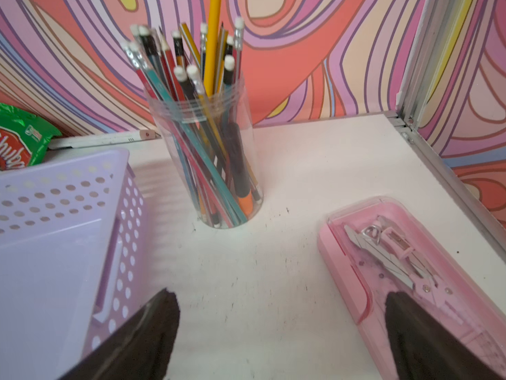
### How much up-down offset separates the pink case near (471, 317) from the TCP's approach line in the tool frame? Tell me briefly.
About 9.4 centimeters down.

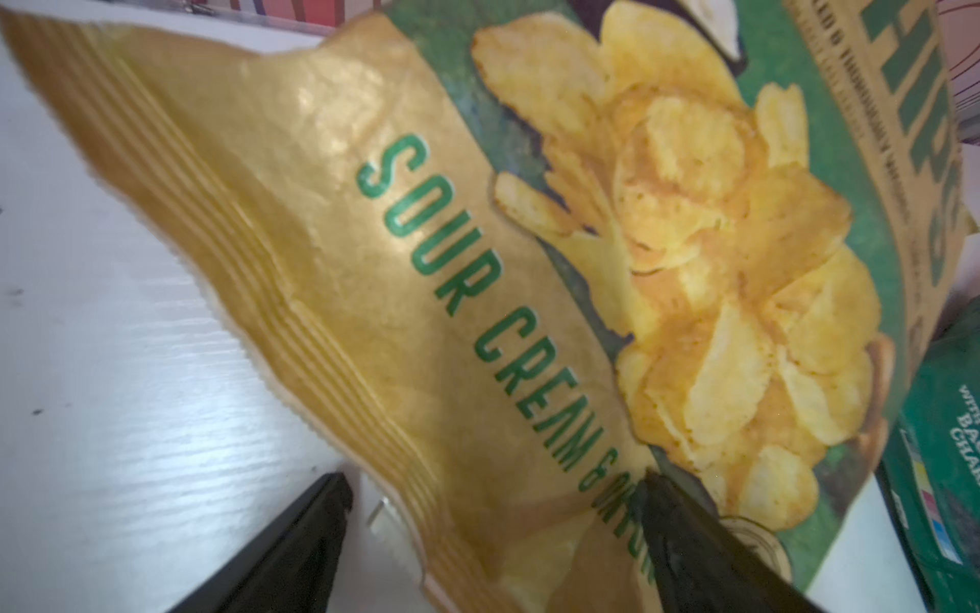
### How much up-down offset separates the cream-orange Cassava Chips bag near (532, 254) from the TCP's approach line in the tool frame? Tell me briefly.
About 6.0 centimeters up.

